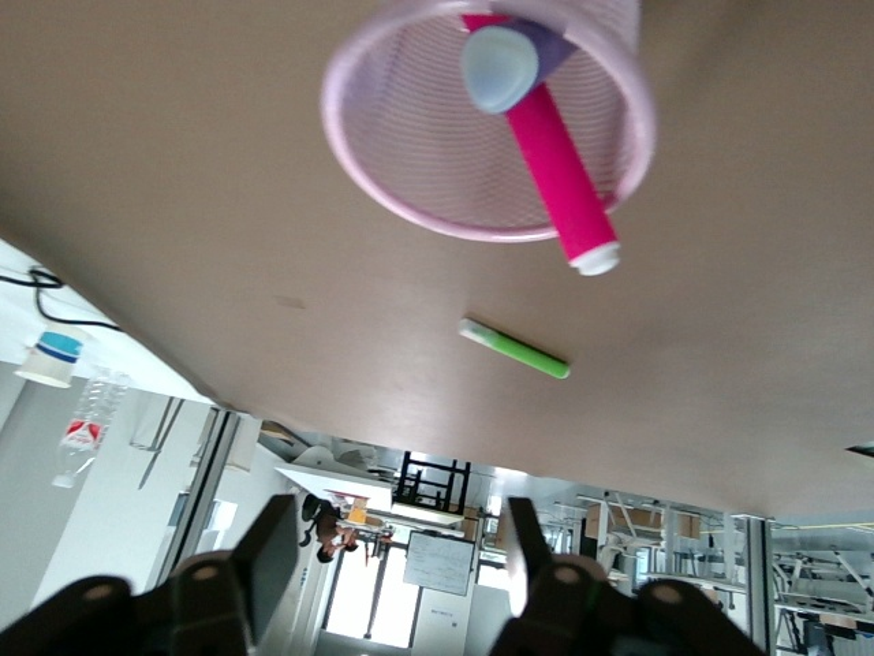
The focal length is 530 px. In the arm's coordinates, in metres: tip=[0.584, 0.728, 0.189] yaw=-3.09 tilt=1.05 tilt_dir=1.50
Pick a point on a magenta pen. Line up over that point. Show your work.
Magenta pen: at (553, 164)
Going straight down, the gripper lands at: (499, 81)
Offset right in the picture ≈ 0.024 m
Offset up in the picture ≈ 0.062 m (as if seen from straight overhead; perspective puts the point's pixel below the landing spot)
Picture right, in the arm's axes = (cos(yaw), sin(yaw)) = (cos(-3.09), sin(-3.09)) = (-0.999, -0.052)
Picture up, in the arm's axes = (-sin(yaw), cos(yaw)) = (0.052, -0.999)
Move = offset right * picture right + offset up * picture up = 0.024 * (-0.999, -0.052) + 0.062 * (0.052, -0.999) = (-0.021, -0.063) m
Goal = tip + move = (0.584, 0.728) + (-0.021, -0.063) = (0.563, 0.665) m
Length of the move = sqrt((-0.021)^2 + (-0.063)^2) = 0.066 m
Lined up before moving (within 0.02 m)? 0.066 >= 0.02, so no
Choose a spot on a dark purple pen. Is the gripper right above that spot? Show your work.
Dark purple pen: at (512, 62)
Going straight down, the gripper lands at: (499, 81)
Offset right in the picture ≈ 0.010 m
Offset up in the picture ≈ 0.089 m
Picture right, in the arm's axes = (cos(yaw), sin(yaw)) = (cos(-3.09), sin(-3.09)) = (-0.999, -0.052)
Picture up, in the arm's axes = (-sin(yaw), cos(yaw)) = (0.052, -0.999)
Move = offset right * picture right + offset up * picture up = 0.010 * (-0.999, -0.052) + 0.089 * (0.052, -0.999) = (-0.005, -0.089) m
Goal = tip + move = (0.584, 0.728) + (-0.005, -0.089) = (0.579, 0.639) m
Length of the move = sqrt((-0.005)^2 + (-0.089)^2) = 0.089 m
Lined up (within 0.02 m)? 0.089 >= 0.02, so no
